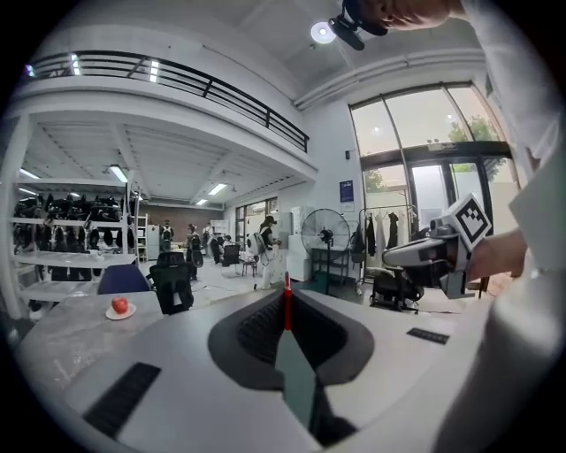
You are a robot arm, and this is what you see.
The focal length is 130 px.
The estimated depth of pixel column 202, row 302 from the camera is 2.03 m.
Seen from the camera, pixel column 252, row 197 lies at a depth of 4.83 m.
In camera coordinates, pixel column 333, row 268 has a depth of 2.62 m.
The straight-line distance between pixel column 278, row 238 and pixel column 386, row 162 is 3.00 m.
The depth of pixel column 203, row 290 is 2.48 m.
